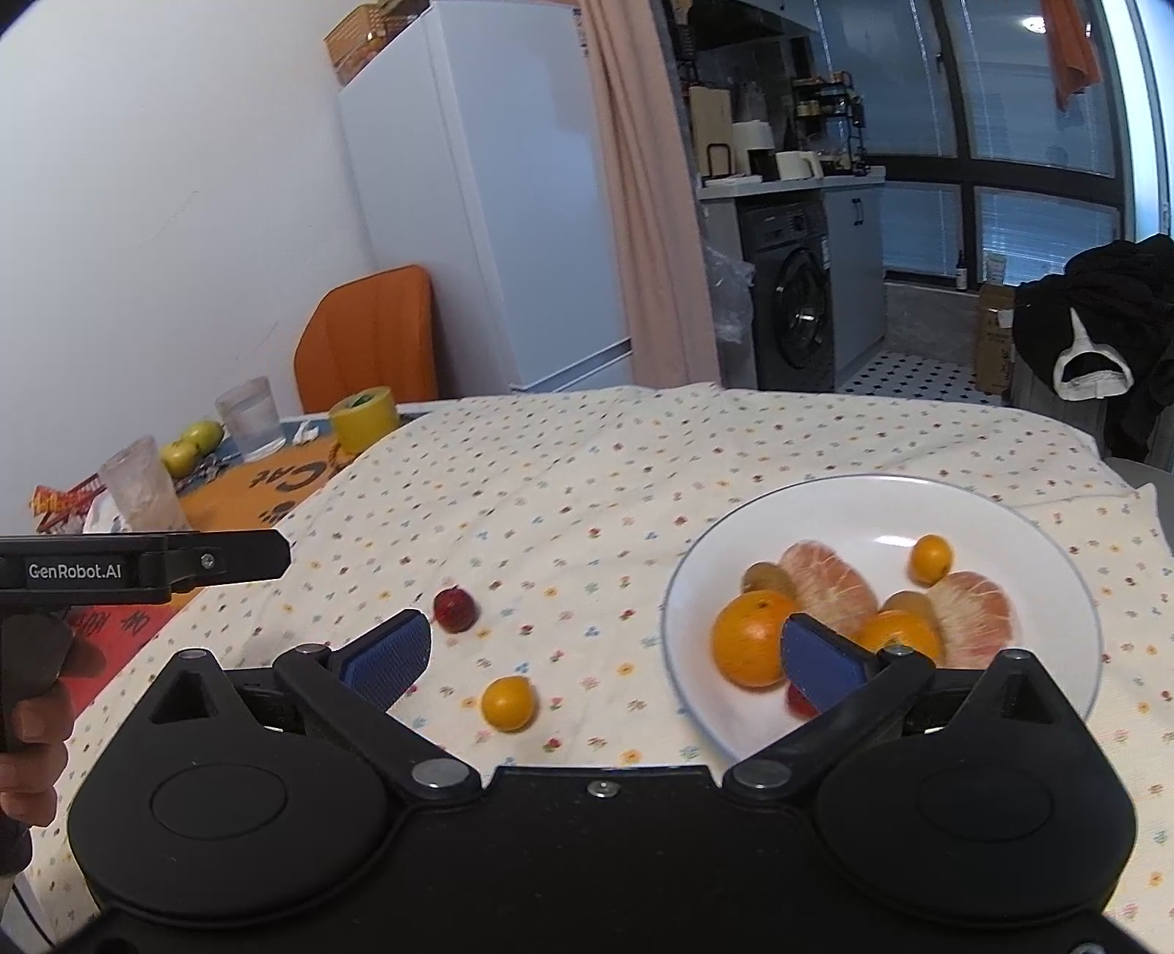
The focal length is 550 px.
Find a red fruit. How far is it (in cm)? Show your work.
Pixel: (454, 607)
Edges: (447, 588), (462, 631)
Size in pixels = sqrt((462 - 447)^2 + (631 - 588)^2) = 46 px
True size: about 2.6 cm
Distance = focal length * true size / size in pixels = 550 * 2.6 / 46 = 31.1 cm
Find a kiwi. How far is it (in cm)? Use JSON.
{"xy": [764, 574], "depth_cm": 25.4}
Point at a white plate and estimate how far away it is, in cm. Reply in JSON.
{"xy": [870, 518], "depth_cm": 28.0}
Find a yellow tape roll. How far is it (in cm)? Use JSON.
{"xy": [365, 419], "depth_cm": 56.9}
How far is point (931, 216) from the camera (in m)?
2.06
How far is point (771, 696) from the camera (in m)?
0.22
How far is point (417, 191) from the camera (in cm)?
100.9
